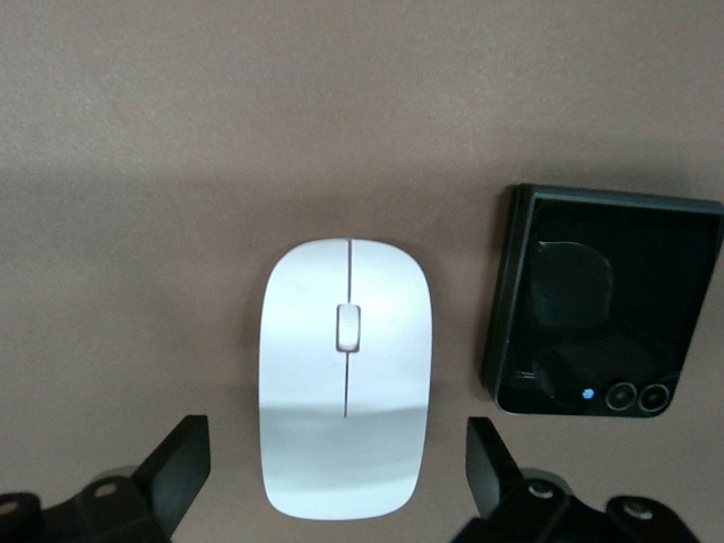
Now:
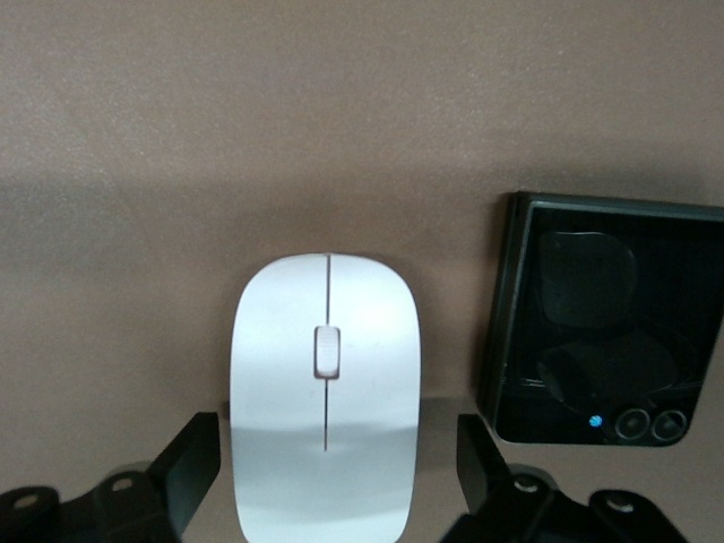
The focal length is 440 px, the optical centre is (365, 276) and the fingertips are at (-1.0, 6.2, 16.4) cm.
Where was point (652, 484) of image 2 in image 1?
[637, 453]
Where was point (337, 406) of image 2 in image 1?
[357, 377]
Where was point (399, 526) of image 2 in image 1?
[408, 492]
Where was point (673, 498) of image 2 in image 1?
[656, 465]
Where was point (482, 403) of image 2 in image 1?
[485, 378]
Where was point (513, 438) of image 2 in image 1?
[513, 409]
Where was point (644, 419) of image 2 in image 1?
[631, 392]
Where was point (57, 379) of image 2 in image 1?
[94, 353]
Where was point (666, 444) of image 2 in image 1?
[651, 414]
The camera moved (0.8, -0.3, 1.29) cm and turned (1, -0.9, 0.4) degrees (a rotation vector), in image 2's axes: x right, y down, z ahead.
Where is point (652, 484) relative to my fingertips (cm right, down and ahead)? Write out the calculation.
In image 1: (637, 453)
Lens distortion: small
Corrected for the turn = (637, 453) rotated by (-1, 0.9, -0.4) degrees = (650, 462)
Parallax in y = 462 − 484 = -22 px
Pixels from centre = 462 − 276 = 186 px
Depth = (focal length × move down − pixels from centre × move ahead) / parallax = (440 × (-0.3) − 186 × 1.29) / (-22) = (-132 − 239.94) / (-22) = -371.94 / (-22) = 16.9 cm
Right of the camera = (x − centre x) × depth / focal length = (652 − 365) × 16.9 / 440 = 11.0 cm
Down from the camera = (y − centre y) × depth / focal length = (484 − 276) × 16.9 / 440 = 8.0 cm
From the fingertips = (right, down, depth) − fingertips = (11.0, 8.0, 16.9) − (-1.0, 6.2, 16.4) = (12.0, 1.8, 0.5) cm
Is that point where the fingertips would close? no
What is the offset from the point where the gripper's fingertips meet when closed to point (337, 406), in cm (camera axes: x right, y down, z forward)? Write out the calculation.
In image 1: (357, 377)
Lens distortion: small
Corrected for the turn = (357, 377) rotated by (-1, 0.9, -0.4) degrees = (365, 385)
Parallax in x = 365 − 337 = 28 px
Pixels from centre = 365 − 365 = 0 px
Depth = (focal length × move right − pixels from centre × move ahead) / parallax = (440 × 0.8 − 0 × 1.29) / 28 = (352 − 0) / 28 = 352 / 28 = 12.6 cm
Right of the camera = (x − centre x) × depth / focal length = (337 − 365) × 12.6 / 440 = -0.8 cm
Down from the camera = (y − centre y) × depth / focal length = (406 − 276) × 12.6 / 440 = 3.7 cm
From the fingertips = (right, down, depth) − fingertips = (-0.8, 3.7, 12.6) − (-1.0, 6.2, 16.4) = (0.2, -2.5, -3.8) cm
Is that point where the fingertips would close? no
